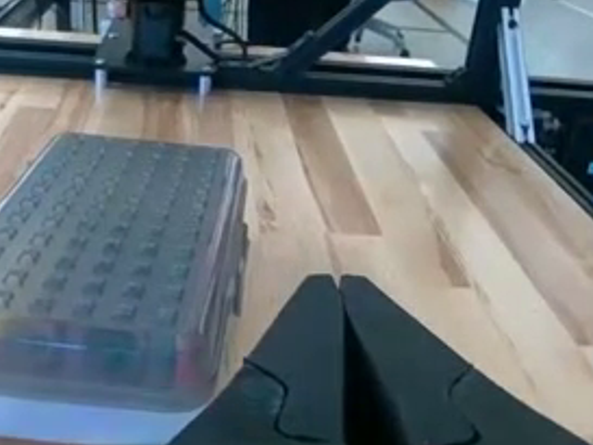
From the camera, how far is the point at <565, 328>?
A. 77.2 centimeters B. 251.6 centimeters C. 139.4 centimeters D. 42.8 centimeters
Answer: D
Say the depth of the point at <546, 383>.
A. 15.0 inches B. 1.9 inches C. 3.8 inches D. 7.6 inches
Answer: A
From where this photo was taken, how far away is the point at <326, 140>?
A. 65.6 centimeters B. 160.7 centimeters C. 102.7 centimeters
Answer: A
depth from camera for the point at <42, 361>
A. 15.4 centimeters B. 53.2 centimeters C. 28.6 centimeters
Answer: C
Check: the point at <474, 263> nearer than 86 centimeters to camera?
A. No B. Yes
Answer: B
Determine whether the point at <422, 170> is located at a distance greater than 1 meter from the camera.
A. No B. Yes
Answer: A
